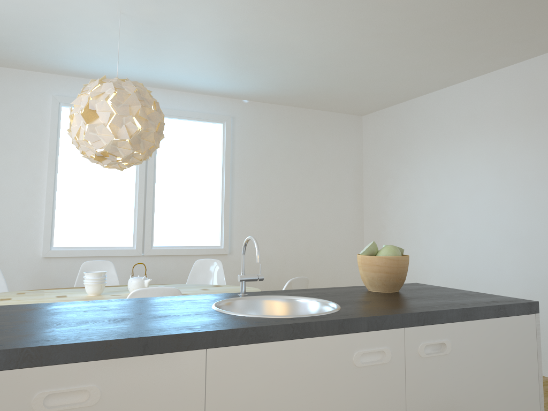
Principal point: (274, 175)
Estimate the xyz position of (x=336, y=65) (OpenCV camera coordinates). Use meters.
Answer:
(0.58, -1.02, 4.40)

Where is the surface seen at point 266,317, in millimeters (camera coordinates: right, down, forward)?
(-21, 388, 1300)

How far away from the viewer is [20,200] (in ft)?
14.8

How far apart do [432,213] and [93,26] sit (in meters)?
3.78

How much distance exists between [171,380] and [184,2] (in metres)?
2.71

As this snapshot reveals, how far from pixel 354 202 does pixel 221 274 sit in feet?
7.96

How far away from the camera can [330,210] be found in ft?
19.7

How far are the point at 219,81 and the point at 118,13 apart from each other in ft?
5.43

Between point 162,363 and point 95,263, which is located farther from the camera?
point 95,263

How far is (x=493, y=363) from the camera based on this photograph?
4.99 feet

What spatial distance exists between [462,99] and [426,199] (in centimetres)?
114

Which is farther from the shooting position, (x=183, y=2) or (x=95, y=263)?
(x=95, y=263)

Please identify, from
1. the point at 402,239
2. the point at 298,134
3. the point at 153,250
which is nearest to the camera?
the point at 153,250

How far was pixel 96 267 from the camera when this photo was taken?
411cm

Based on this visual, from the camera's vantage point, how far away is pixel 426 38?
12.4ft

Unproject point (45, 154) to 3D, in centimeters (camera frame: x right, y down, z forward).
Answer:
(-223, -20, 463)

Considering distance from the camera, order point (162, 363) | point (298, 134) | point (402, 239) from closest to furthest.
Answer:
point (162, 363) → point (402, 239) → point (298, 134)

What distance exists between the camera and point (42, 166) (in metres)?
4.61

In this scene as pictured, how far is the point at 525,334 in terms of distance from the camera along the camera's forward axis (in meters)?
1.60

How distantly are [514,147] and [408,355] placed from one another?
349 centimetres

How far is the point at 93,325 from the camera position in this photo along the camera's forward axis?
1180 mm

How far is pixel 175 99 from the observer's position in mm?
5256
